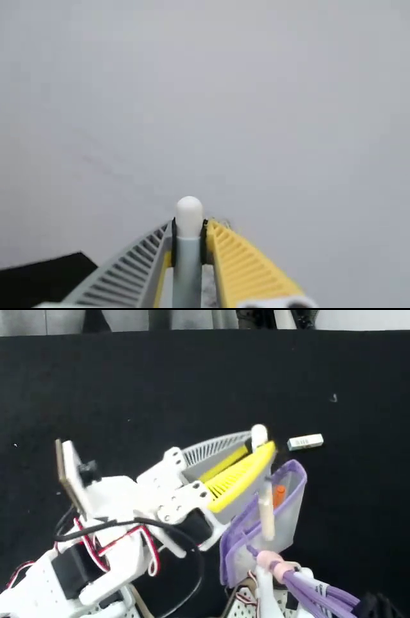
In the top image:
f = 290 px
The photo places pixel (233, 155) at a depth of 676 mm.
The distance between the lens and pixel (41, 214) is 858 mm.
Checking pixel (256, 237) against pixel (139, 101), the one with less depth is pixel (256, 237).
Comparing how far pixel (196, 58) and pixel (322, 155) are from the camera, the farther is pixel (196, 58).
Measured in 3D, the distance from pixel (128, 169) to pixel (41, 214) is 317 mm.
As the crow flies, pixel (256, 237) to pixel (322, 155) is 224 mm.
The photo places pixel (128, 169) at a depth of 777 mm.
